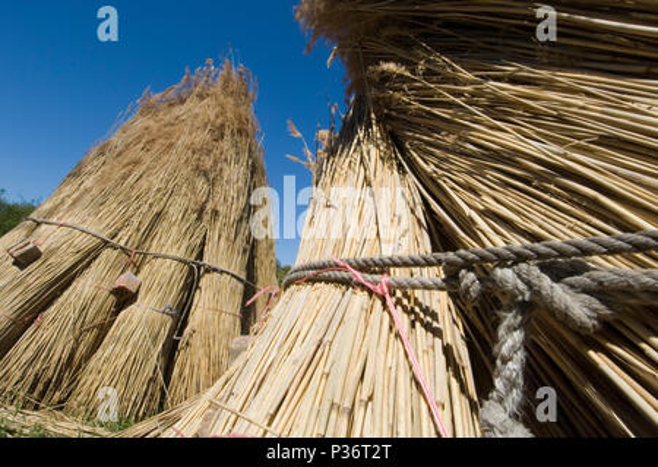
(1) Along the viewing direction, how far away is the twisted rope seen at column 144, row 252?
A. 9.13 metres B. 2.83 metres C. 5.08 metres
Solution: B.
